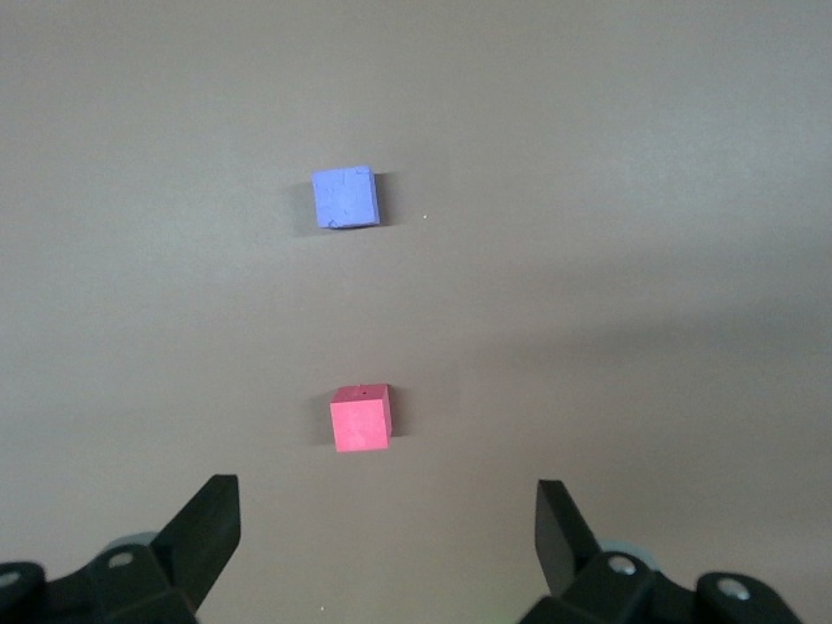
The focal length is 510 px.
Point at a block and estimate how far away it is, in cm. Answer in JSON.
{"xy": [359, 408], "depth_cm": 56.4}
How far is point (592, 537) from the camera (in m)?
0.118
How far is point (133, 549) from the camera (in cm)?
12.6
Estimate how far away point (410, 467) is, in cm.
63.4
